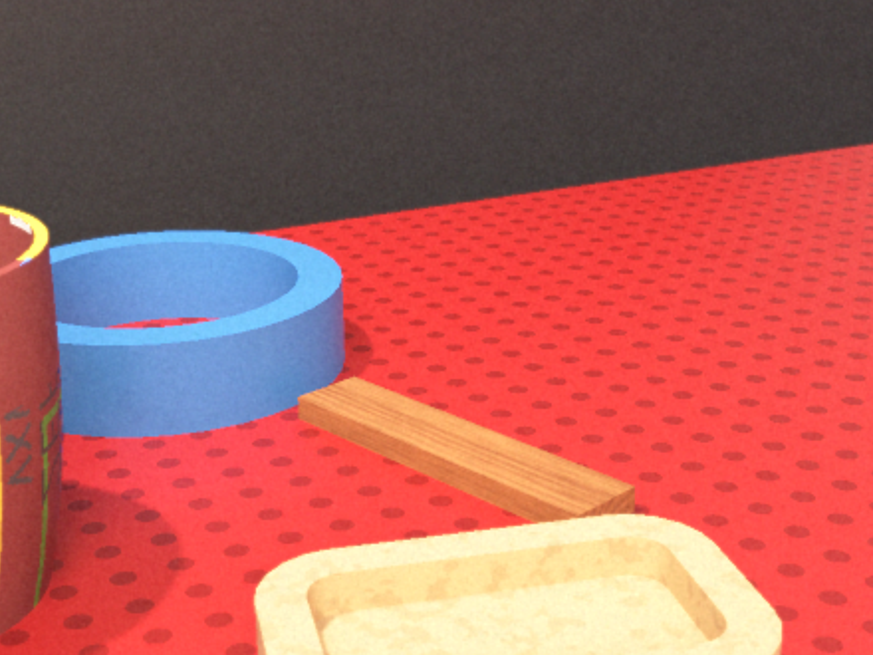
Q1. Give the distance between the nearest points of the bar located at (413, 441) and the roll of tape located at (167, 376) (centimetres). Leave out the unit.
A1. 0.7

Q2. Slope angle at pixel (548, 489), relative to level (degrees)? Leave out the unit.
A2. 1

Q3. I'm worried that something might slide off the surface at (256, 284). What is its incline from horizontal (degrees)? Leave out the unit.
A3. 90

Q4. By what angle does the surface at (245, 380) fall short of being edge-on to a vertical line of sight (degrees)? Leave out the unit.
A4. 0

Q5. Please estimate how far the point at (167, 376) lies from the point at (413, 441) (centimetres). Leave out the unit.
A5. 6.3

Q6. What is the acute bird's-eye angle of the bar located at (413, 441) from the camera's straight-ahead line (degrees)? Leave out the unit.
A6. 44

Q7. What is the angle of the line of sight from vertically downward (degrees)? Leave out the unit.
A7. 70

